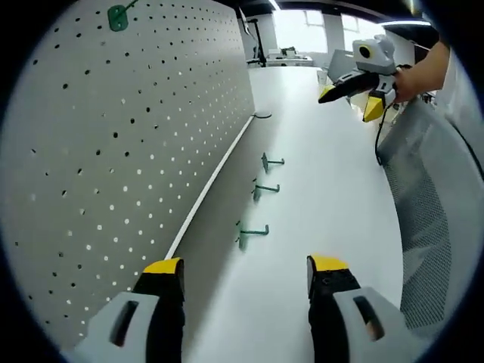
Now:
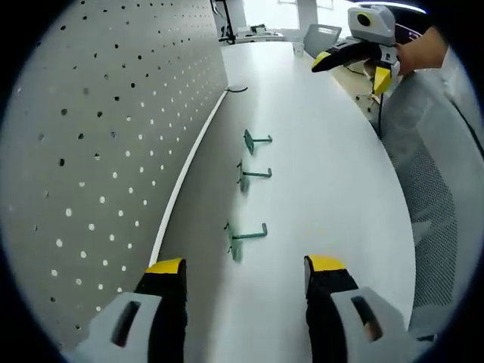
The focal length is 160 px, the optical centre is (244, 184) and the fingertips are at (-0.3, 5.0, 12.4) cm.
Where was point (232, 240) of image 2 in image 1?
[240, 233]
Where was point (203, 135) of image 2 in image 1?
[227, 158]
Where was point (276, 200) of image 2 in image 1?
[280, 209]
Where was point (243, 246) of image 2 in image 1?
[249, 240]
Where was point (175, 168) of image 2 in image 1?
[197, 186]
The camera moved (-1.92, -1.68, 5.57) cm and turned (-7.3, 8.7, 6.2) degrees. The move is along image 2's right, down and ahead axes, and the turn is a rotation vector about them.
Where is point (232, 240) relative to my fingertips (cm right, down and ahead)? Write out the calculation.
Same point in image 1: (240, 233)
Lens distortion: small
Corrected for the turn = (240, 233) rotated by (7.3, -8.7, -6.2) degrees = (220, 213)
Disparity in y = 213 - 240 = -27 px
Pixels from centre = 213 - 184 = 29 px
Depth = (focal length * move down - pixels from centre * move ahead) / disparity = (160 * (-1.68) - 29 * 5.57) / (-27) = (-268.8 - 161.53) / (-27) = -430.33 / (-27) = 15.9 cm
Right of the camera ~ -1.3 cm
Down from the camera ~ 5.8 cm
From the fingertips = (right, down, depth) - fingertips = (-1.3, 5.8, 15.9) - (-0.3, 5.0, 12.4) = (-1.0, 0.8, 3.5) cm
If I closed now, would that point be between the fingertips? no
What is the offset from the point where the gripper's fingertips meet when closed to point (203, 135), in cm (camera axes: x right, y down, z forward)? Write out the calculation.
Same point in image 1: (227, 158)
Lens distortion: small
Corrected for the turn = (227, 158) rotated by (7.3, -8.7, -6.2) degrees = (197, 139)
Disparity in x = 197 - 203 = -6 px, too small to triangulate
Estimated depth ~ 28.3 cm
Right of the camera ~ -7.6 cm
Down from the camera ~ -9.1 cm
From the fingertips = (right, down, depth) - fingertips = (-7.6, -9.1, 28.3) - (-0.3, 5.0, 12.4) = (-7.3, -14.1, 15.9) cm
If I closed now, would that point be between the fingertips? no
